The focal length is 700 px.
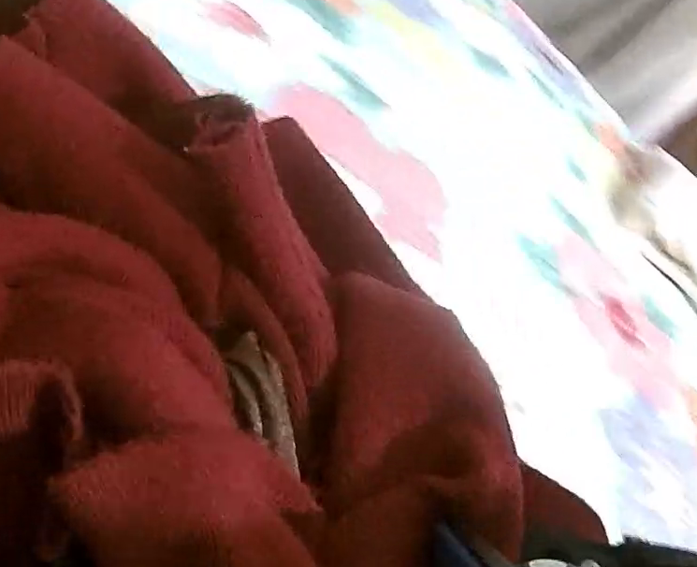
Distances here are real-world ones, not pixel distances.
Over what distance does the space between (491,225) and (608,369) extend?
0.386 ft

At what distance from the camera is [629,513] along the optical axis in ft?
1.10

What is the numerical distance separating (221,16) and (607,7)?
122.0 centimetres

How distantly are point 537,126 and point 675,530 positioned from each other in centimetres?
41.2

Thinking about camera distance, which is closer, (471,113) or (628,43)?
(471,113)

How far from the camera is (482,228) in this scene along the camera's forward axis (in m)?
0.41

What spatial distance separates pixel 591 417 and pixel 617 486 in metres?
0.04

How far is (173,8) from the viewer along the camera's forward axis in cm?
34.3

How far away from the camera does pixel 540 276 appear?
429 mm

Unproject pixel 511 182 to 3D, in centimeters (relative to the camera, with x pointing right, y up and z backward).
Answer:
(11.8, 7.5, -49.5)

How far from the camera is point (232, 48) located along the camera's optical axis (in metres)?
0.35

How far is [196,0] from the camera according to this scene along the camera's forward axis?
363 millimetres

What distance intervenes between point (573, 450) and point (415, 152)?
0.19 metres

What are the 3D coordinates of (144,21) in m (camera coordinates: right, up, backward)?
(-0.098, 0.132, -0.319)

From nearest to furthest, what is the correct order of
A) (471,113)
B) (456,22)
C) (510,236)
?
(510,236) < (471,113) < (456,22)

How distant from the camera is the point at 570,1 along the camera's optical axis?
148.0cm

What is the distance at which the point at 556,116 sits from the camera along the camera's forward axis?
0.73 metres

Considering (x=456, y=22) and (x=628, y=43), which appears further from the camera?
(x=628, y=43)

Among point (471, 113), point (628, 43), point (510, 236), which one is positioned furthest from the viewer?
point (628, 43)

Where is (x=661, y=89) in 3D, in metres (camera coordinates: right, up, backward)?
(0.562, 0.361, -1.136)

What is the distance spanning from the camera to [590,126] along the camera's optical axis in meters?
0.82

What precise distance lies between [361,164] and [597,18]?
1214 mm

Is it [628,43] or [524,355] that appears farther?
[628,43]
